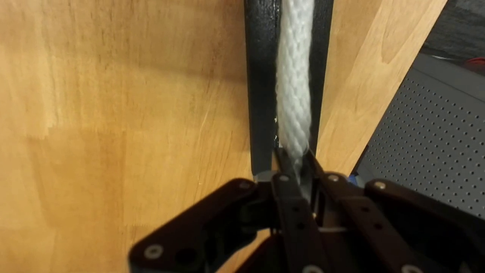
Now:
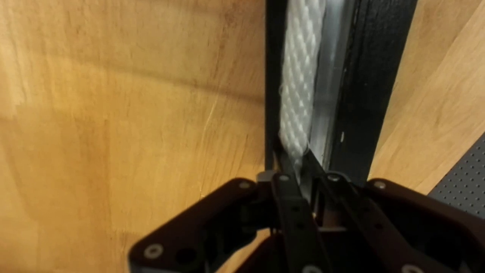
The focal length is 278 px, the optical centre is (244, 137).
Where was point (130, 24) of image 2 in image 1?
[146, 60]
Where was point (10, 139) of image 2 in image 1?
[40, 157]
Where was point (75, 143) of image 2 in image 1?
[97, 153]
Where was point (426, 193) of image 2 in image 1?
[357, 158]
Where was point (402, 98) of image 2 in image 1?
[332, 94]
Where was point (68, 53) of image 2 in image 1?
[97, 84]
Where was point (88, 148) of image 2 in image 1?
[107, 156]
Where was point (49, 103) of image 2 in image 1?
[78, 123]
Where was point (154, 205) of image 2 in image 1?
[160, 197]
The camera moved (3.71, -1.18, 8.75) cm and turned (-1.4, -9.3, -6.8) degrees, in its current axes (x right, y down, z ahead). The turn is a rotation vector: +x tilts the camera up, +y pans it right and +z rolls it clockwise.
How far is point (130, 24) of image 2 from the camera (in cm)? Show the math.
Same point in image 1: (146, 60)
Lens distortion: small
Without the rotation = (146, 60) rotated by (1.4, 9.3, 6.8) degrees = (203, 48)
Shift in x = 203 − 130 = 73 px
Pixels from centre = 203 − 244 = -41 px
Depth = (focal length × move right − pixels from centre × move ahead) ÷ shift = (278 × 3.71 − (-41) × 8.75) ÷ 73 = (1031.38 − (-358.75)) ÷ 73 = 1390.13 ÷ 73 = 19.0 cm
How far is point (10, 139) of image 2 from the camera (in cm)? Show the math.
Same point in image 1: (40, 157)
Lens distortion: small
Without the rotation = (40, 157) rotated by (1.4, 9.3, 6.8) degrees = (102, 129)
Shift in x = 102 − 10 = 92 px
Pixels from centre = 102 − 244 = -142 px
Depth = (focal length × move right − pixels from centre × move ahead) ÷ shift = (278 × 3.71 − (-142) × 8.75) ÷ 92 = (1031.38 − (-1242.5)) ÷ 92 = 2273.88 ÷ 92 = 24.7 cm
